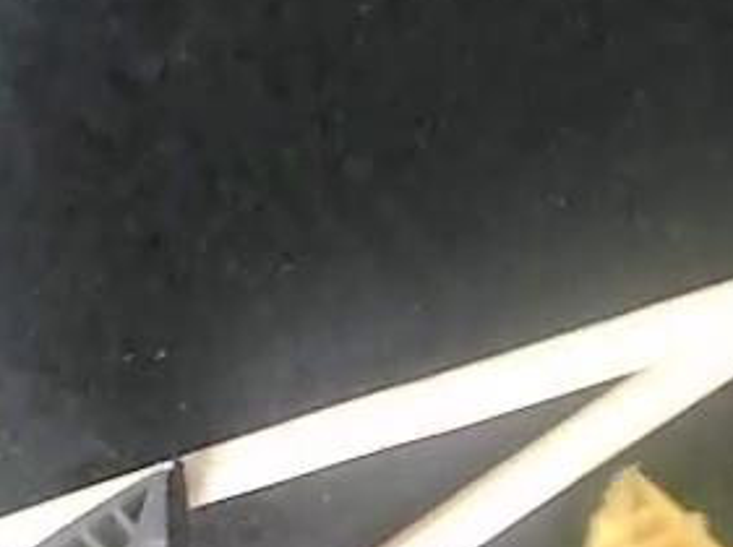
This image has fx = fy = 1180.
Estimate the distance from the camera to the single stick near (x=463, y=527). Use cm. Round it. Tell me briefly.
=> 13cm, roughly.
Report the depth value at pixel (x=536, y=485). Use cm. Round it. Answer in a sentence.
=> It's about 13cm away.
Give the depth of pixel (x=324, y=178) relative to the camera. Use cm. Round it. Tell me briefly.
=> Somewhere near 12cm.
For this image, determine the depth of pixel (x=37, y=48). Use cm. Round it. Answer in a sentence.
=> It's 12cm away.
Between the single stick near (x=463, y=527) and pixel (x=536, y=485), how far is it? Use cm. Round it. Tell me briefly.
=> Estimated: 1cm.
